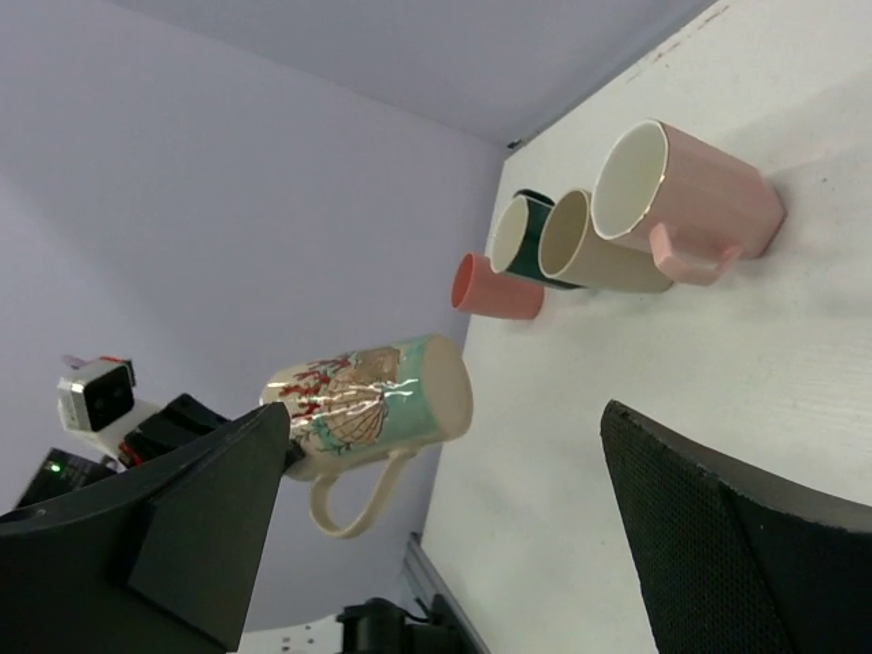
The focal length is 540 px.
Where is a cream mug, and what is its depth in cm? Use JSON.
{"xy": [374, 405], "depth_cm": 33.8}
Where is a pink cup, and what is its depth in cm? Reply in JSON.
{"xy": [483, 292], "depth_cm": 66.2}
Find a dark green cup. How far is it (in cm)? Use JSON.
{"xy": [512, 248], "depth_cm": 54.0}
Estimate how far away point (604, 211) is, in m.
0.394
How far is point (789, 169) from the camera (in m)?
0.375
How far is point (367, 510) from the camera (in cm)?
36.5
